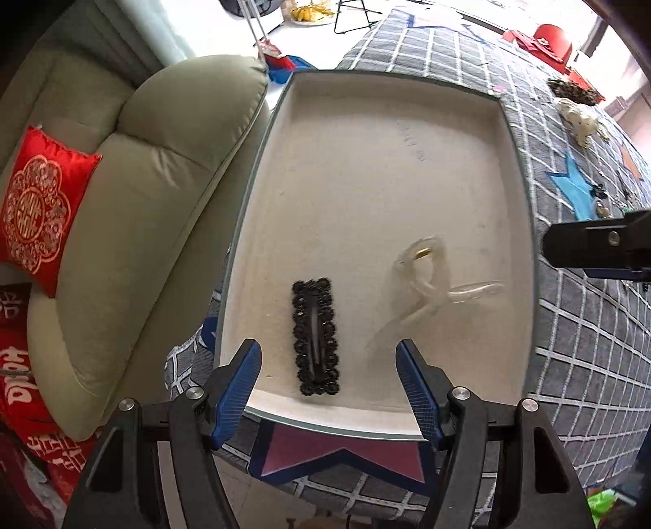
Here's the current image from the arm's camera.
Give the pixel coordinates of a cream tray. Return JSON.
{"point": [467, 101]}
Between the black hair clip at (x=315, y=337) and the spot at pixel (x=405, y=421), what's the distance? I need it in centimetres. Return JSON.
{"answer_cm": 8.6}
